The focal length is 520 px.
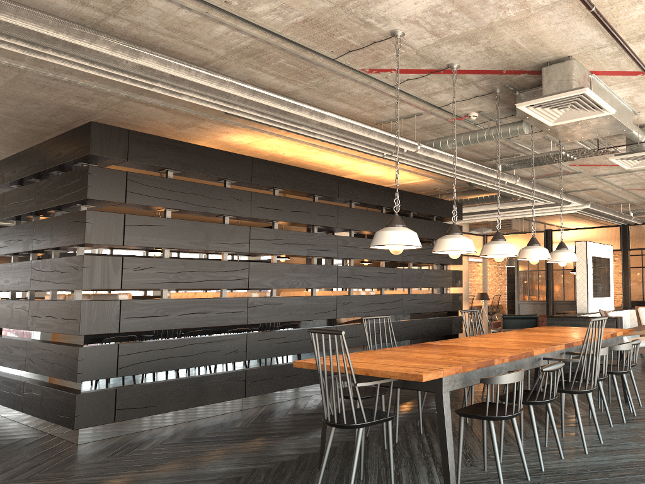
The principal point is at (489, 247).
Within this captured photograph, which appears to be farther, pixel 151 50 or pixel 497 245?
pixel 497 245

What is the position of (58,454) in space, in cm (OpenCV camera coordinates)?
(-337, 163, 412)

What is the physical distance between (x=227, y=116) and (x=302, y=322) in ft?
8.08

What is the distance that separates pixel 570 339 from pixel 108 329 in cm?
407

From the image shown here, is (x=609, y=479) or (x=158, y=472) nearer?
(x=609, y=479)

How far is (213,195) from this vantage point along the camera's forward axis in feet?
17.7

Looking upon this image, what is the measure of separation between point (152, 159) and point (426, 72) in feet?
9.01

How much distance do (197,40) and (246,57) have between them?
0.37m

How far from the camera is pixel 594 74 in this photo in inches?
176

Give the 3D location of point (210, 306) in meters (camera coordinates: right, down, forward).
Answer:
(-2.82, 0.60, 5.31)

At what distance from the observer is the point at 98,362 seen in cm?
448

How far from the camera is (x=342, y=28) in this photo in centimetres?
369

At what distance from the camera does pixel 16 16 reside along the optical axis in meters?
2.77

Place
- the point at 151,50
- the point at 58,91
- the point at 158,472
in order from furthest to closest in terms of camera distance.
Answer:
the point at 58,91, the point at 158,472, the point at 151,50

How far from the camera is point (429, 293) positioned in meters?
8.21

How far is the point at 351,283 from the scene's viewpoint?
22.6 ft

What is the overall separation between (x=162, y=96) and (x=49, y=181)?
4.43 feet

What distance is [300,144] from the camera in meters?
6.57

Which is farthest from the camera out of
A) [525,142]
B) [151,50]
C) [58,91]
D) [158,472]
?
[525,142]

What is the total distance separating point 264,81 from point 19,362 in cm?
370

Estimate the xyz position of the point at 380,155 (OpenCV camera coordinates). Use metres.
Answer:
(-1.18, -0.99, 5.70)

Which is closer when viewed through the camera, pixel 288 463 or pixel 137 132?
pixel 288 463

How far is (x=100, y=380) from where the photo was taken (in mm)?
4535
